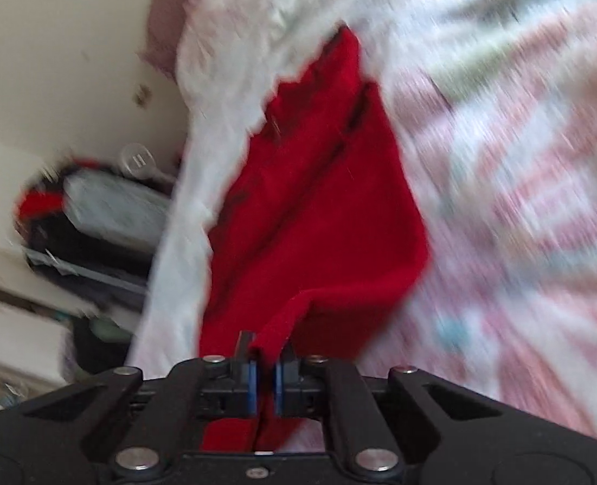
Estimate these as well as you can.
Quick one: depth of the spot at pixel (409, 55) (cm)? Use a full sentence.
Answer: From the viewpoint of this photo, the spot at pixel (409, 55) is 30.4 cm away.
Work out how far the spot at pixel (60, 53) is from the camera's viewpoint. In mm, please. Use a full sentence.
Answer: The spot at pixel (60, 53) has a depth from the camera of 2133 mm.
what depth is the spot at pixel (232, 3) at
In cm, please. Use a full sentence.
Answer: In this image, the depth of the spot at pixel (232, 3) is roughly 146.8 cm.
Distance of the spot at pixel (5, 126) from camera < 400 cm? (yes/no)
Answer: Yes
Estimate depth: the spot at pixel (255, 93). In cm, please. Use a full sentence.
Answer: The spot at pixel (255, 93) has a depth from the camera of 85.0 cm.
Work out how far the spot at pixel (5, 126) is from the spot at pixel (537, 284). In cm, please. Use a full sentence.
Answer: The segment joining the spot at pixel (5, 126) and the spot at pixel (537, 284) has a length of 345.5 cm.
